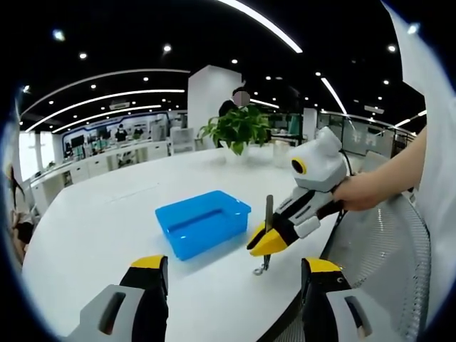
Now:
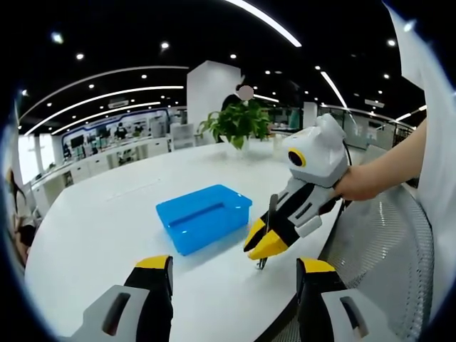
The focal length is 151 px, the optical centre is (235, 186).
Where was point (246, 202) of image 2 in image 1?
[244, 209]
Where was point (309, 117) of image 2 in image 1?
[309, 124]
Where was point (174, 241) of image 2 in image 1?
[173, 246]
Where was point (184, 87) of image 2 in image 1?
[185, 91]
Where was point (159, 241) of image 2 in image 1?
[158, 245]
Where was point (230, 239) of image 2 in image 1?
[229, 245]
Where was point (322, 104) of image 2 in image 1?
[322, 110]
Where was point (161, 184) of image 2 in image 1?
[160, 188]
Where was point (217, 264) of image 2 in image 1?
[216, 270]
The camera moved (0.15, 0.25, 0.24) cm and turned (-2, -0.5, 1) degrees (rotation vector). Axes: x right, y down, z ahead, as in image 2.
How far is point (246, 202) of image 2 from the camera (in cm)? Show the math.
In image 1: (244, 209)
Lens distortion: small
Without the rotation = (244, 209) rotated by (2, 0.5, -1) degrees = (246, 203)
Parallax in y = 203 - 202 = 1 px, too small to triangulate
Depth by eye ≈ 30.6 cm
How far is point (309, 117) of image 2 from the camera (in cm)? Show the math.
In image 1: (309, 124)
Lens distortion: too large to triangulate
Depth by eye ≈ 451.2 cm
